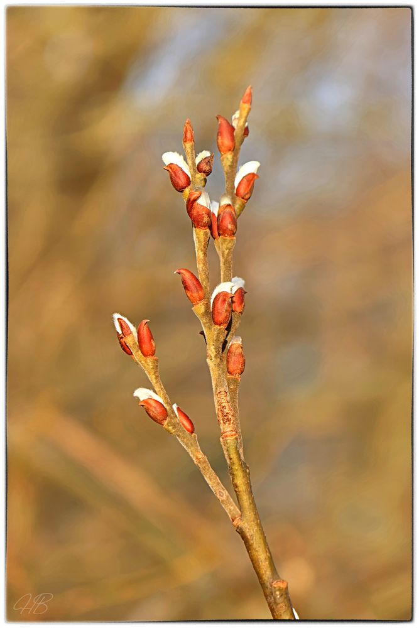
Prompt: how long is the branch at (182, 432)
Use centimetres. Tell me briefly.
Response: I make the branch at (182, 432) about 5.3 cm.

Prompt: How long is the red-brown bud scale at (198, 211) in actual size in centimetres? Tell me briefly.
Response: It comes to about 1.0 cm.

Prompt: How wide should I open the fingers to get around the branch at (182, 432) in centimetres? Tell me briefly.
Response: roughly 0.3 cm

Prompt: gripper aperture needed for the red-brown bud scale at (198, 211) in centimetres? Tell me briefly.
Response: That'd be about 0.5 cm.

